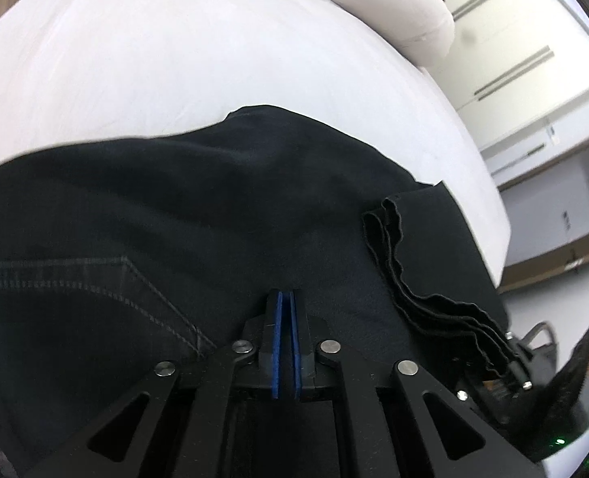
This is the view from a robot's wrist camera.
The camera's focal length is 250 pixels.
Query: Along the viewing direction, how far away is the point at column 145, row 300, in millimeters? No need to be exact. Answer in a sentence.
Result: The z-distance from the camera to the point at column 145, row 300 is 95 mm.
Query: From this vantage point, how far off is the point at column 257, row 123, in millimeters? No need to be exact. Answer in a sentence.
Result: The depth at the point at column 257, row 123 is 160 mm.
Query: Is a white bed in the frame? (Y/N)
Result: Y
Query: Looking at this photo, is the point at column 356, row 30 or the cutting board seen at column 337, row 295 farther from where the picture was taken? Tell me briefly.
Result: No cutting board in view, so I can't say.
